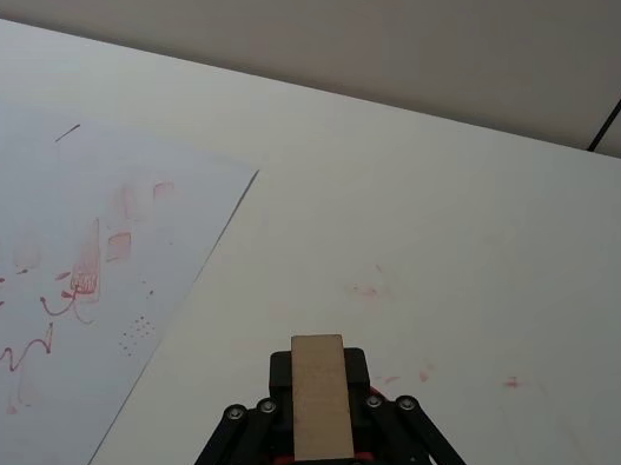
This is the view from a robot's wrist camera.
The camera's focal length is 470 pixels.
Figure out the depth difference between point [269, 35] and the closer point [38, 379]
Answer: Around 137 millimetres
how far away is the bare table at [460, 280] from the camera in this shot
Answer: Around 265 millimetres
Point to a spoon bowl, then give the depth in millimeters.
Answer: Not in this picture
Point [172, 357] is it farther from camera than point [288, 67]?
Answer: No
